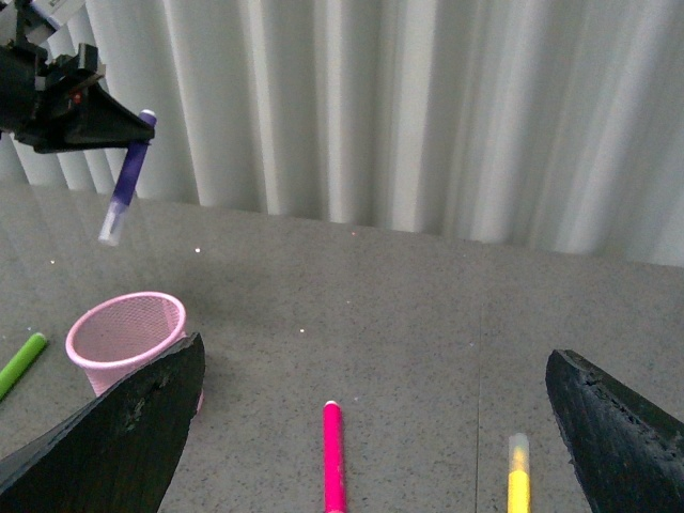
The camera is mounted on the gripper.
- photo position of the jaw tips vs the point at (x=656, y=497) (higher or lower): Higher.
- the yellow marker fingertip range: 315 mm.
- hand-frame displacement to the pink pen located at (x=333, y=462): Left 15 mm / down 234 mm / forward 134 mm.
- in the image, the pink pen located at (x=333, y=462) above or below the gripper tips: Below.
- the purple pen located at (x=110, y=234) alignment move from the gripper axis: Left 218 mm / down 100 mm.
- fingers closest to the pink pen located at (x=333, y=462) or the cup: The pink pen.
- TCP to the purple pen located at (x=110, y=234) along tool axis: 266 mm.
